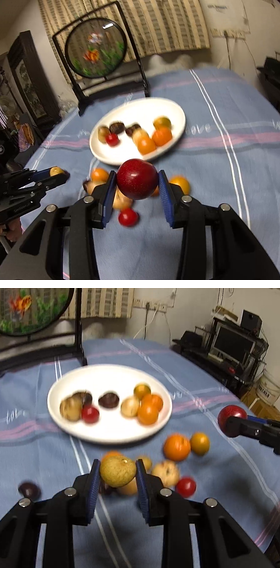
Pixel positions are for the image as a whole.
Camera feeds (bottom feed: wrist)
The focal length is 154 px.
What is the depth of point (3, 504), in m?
0.153
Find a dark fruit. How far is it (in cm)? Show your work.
Location: (108, 401)
Edge pixels: (98, 400), (119, 400)
Apparent size = 119 - 98 = 21 px
Actual size: about 4.1 cm
Depth = focal length * actual size / apparent size = 154 * 4.1 / 21 = 30.1 cm
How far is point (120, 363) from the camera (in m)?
0.472
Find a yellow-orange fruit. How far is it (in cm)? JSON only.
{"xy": [199, 444], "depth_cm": 23.3}
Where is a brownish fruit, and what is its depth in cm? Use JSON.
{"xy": [70, 409], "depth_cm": 25.4}
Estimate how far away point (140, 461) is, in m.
0.114
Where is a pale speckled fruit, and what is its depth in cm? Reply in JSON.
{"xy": [165, 470], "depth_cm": 19.6}
